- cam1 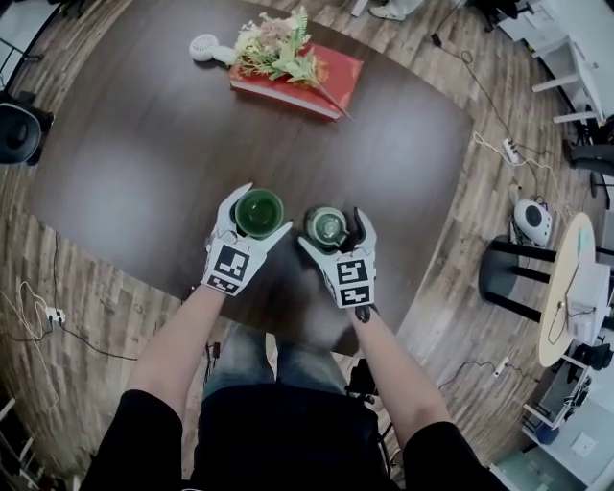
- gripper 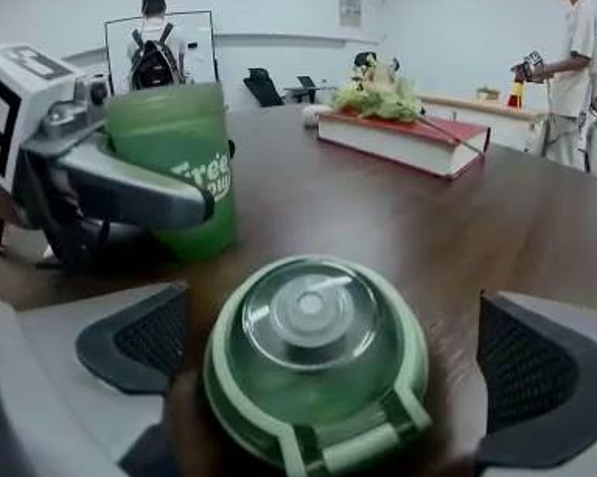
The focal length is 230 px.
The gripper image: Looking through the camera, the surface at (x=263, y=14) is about 219.2 cm away.
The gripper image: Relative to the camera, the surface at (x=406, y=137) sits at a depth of 26.9 cm.
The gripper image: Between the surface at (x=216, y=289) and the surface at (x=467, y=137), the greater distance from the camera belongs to the surface at (x=467, y=137).
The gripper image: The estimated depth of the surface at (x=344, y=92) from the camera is 35.8 cm.
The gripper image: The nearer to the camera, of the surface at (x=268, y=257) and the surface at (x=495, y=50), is the surface at (x=268, y=257).
